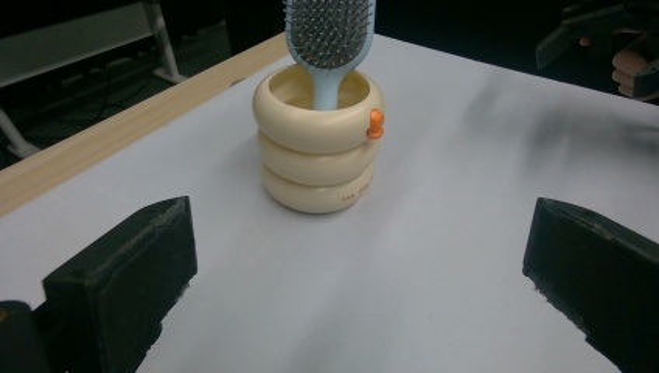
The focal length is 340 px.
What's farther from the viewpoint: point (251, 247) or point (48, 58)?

Point (48, 58)

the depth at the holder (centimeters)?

24.1 centimetres

